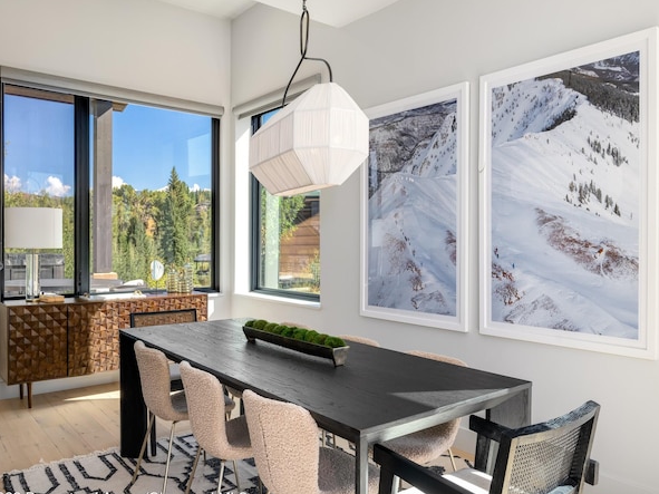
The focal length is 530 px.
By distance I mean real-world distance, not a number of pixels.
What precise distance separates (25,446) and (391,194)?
9.39 feet

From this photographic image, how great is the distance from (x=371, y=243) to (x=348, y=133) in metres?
1.83

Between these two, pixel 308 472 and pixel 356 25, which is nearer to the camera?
pixel 308 472

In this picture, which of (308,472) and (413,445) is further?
(413,445)

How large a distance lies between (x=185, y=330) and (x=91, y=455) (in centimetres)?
91

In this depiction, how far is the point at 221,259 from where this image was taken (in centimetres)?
557

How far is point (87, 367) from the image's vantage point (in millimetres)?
4243

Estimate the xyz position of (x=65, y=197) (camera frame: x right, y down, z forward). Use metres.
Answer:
(-2.31, -0.43, 4.61)

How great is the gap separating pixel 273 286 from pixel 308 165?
332cm

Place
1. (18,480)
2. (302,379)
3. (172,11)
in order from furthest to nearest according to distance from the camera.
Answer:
(172,11) → (18,480) → (302,379)

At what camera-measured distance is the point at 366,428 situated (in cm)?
149

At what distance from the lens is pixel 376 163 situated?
3.85 meters

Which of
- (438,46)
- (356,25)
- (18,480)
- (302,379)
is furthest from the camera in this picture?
(356,25)

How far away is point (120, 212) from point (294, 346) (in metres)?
3.15

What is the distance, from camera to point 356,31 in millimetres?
4018

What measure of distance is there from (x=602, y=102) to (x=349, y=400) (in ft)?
6.35

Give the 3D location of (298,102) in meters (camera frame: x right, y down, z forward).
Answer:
(-0.13, -0.58, 2.11)

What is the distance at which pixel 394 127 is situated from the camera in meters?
3.69

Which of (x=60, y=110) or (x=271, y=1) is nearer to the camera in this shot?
(x=271, y=1)

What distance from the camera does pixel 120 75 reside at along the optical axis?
4.82 m

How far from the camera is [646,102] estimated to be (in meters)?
2.41

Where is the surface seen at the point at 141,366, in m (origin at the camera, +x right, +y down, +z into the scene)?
(-0.91, 0.57, 2.52)

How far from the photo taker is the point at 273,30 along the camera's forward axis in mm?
4898
